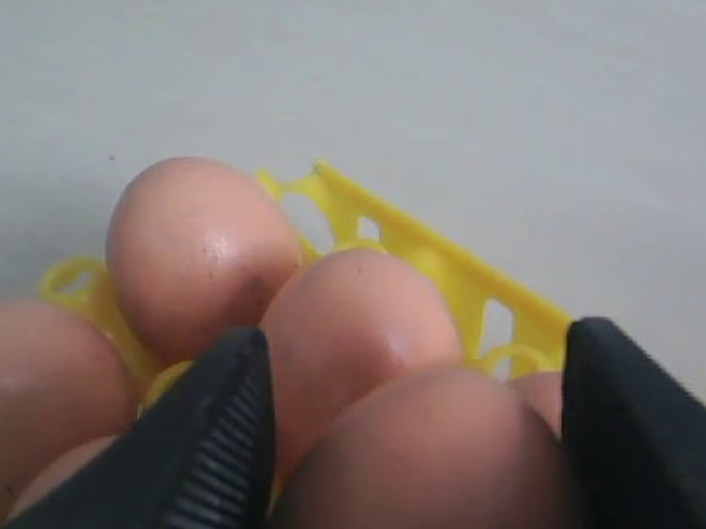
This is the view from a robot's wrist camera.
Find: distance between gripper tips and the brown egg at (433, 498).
Estimated at 27 mm.
